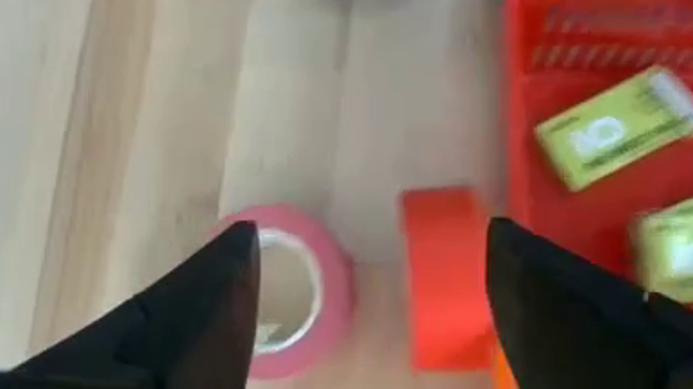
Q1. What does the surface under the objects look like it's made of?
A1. Light-coloured wood.

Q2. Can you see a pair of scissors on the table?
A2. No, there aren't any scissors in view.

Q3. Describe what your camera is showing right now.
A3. Between two dark gripper fingers, a pink roll of tape and a bright red-orange object sit on a light wooden surface, beside a red plastic basket holding small yellow-green packets.

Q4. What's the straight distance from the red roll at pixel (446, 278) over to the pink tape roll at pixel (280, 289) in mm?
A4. 81

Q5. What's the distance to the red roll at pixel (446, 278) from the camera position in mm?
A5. 181

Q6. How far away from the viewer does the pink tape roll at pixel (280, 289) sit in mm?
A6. 238

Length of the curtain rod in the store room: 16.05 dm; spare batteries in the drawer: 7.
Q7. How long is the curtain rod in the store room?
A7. The curtain rod in the store room is 16.05 dm long.

